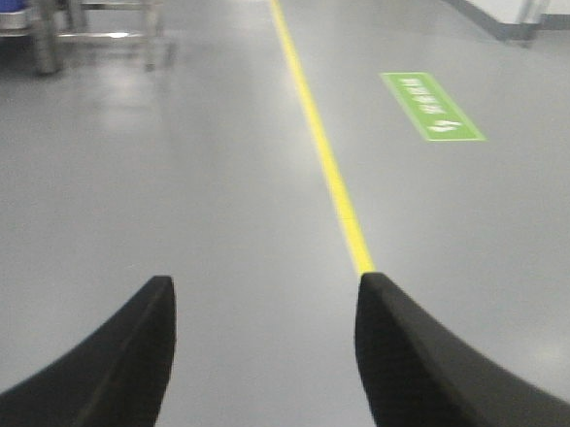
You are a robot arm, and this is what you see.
Tell me how far into the scene point (248, 331) sits, measured from the camera. Roughly is fine. Reply in plain English.
About 1.3 metres.

What is the depth separation between point (568, 394) and point (547, 9), the farther of the two? Roughly is fine. Reply in plain English.
The gap is 2.2 metres.

Give the 3D distance separating point (547, 9) and point (213, 167). Roughly is fine. Reply in plain English.
roughly 2.9 metres

Quick sanity check: point (287, 84) more than 4 metres out from the camera? Answer yes or no.
No.

How far is point (213, 167) from me, looking through this camera? Roughly is fine. Reply in plain English.
Its depth is about 1.9 metres.

